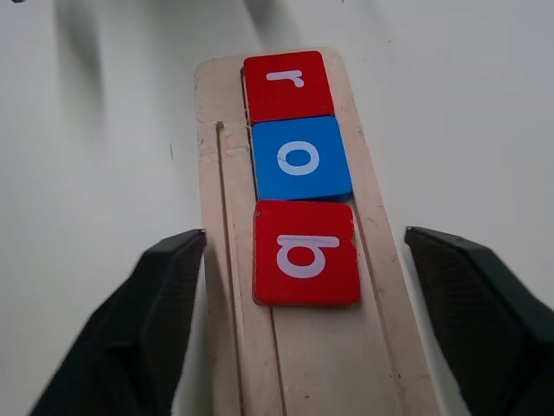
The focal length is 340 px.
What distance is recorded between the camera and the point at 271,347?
0.09 metres

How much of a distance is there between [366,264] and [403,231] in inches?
0.79

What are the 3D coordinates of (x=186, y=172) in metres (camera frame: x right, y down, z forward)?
(-0.028, -0.012, 0.113)

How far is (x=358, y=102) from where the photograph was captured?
0.12 metres

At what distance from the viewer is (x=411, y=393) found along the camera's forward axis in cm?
8.4

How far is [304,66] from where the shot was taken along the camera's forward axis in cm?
11.5

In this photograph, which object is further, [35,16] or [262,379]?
[35,16]

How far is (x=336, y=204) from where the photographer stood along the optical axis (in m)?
0.10

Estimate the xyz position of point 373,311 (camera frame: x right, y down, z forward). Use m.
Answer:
(0.027, 0.028, 0.091)

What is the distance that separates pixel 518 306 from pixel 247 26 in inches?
5.11

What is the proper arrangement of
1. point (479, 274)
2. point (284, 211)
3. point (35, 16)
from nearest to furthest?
point (479, 274)
point (284, 211)
point (35, 16)

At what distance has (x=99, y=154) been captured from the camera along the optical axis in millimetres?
117

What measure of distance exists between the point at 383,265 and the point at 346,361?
2.8cm

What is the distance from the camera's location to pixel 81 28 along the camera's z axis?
137 mm

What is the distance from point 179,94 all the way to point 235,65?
0.076ft

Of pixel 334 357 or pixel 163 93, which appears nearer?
pixel 334 357

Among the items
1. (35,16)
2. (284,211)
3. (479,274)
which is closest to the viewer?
(479,274)

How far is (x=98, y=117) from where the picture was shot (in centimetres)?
12.2

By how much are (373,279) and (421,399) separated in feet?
0.10

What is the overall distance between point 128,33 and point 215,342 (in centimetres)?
12.3

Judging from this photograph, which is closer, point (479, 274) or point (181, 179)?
point (479, 274)

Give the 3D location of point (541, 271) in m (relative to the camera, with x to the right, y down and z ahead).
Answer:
(0.081, 0.019, 0.102)

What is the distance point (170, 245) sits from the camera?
84 mm
